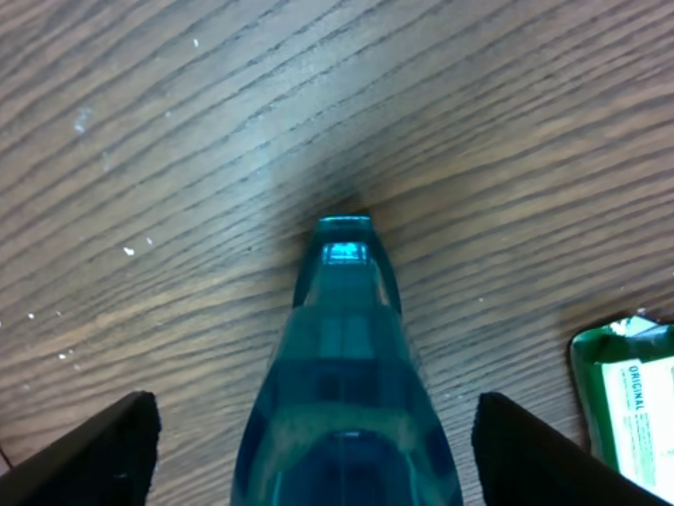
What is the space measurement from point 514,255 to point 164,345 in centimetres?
15.7

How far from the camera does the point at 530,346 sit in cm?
20.2

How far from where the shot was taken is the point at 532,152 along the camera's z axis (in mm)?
182

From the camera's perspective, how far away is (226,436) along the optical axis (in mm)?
215

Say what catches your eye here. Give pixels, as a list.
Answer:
- bottle (347, 350)

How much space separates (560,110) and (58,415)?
26.1 cm

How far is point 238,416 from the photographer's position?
21.3 cm

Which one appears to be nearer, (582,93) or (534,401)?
(582,93)

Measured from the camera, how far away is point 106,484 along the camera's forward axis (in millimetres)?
73

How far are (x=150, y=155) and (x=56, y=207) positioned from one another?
49 mm

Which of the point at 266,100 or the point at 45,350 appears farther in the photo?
the point at 45,350

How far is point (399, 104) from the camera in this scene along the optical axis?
178 mm

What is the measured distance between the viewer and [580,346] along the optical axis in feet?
0.65

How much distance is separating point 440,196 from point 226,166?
0.09 meters

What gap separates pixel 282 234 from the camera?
19.1cm

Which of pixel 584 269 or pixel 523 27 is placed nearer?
pixel 523 27

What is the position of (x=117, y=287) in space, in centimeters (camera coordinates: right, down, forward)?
(-9.8, 1.5, 19.7)

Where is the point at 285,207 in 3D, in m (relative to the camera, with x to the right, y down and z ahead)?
(-0.021, -0.019, 0.188)
